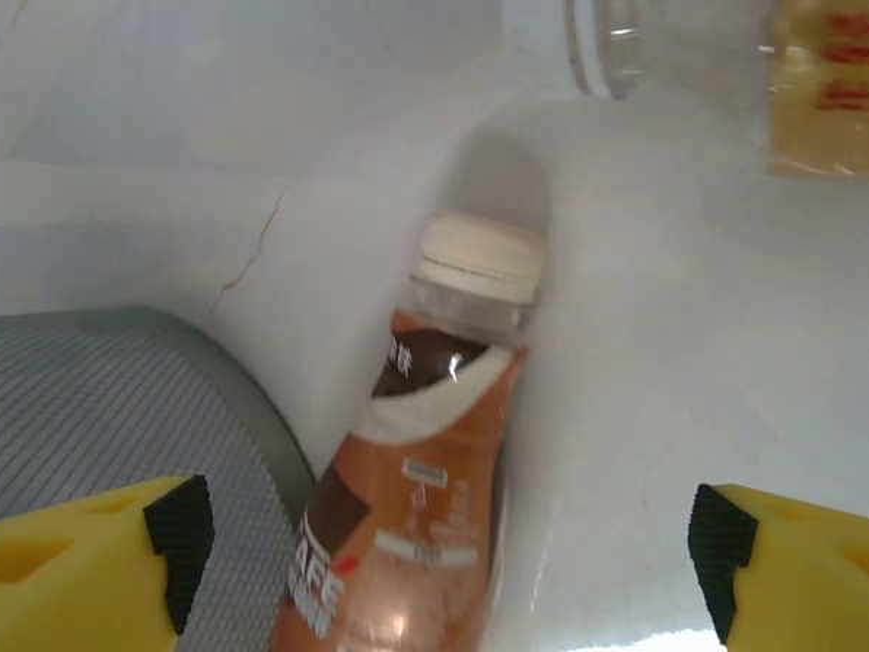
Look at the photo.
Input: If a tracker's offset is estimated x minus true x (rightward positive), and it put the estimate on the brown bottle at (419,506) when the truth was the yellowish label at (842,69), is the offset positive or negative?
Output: negative
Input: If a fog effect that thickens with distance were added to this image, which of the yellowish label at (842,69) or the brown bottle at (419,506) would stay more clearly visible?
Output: the yellowish label
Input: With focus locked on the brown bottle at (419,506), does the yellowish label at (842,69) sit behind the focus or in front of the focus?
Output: in front of the focus
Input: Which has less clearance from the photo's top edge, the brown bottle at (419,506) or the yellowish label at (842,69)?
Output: the yellowish label
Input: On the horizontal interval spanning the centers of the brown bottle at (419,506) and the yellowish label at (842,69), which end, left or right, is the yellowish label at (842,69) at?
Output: right
